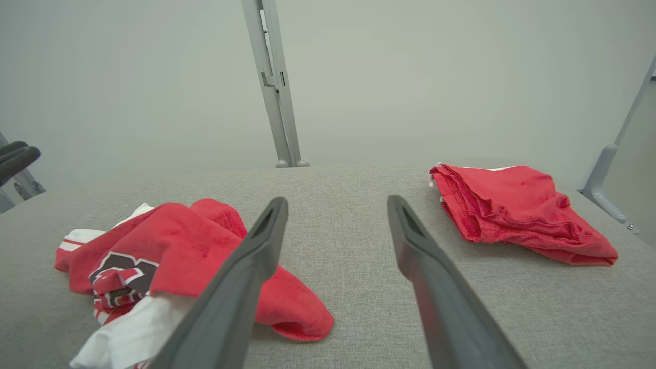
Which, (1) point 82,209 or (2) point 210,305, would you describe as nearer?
(2) point 210,305

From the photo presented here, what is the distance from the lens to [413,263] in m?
0.083

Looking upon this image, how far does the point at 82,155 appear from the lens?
85.8cm

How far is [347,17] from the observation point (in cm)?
58.9

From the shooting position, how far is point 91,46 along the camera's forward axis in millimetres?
667

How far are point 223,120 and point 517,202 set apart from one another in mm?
746

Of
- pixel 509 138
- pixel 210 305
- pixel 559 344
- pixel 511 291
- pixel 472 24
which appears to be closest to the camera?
pixel 210 305

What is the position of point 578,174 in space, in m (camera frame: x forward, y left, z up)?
(0.752, -0.778, 0.030)

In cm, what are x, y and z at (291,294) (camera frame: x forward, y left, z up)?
(20.1, 2.9, -8.8)

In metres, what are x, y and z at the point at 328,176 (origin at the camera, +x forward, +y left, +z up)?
(0.445, -0.002, 0.014)

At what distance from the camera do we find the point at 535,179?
31.0 cm

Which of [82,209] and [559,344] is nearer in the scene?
[559,344]

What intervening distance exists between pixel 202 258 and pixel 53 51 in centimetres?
95.6

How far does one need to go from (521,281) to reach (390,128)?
550 mm

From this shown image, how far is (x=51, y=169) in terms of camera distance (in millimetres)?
898

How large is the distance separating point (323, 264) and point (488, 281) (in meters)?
0.163

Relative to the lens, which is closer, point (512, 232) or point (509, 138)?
point (512, 232)

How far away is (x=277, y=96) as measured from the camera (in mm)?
710

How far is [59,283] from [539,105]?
1021 millimetres

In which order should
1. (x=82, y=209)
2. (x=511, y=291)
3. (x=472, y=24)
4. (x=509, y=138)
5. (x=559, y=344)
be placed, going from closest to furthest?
(x=559, y=344) → (x=511, y=291) → (x=82, y=209) → (x=472, y=24) → (x=509, y=138)

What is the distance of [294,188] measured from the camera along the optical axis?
41.4cm

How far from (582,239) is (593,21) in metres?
0.664

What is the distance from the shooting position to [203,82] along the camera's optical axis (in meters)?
0.704
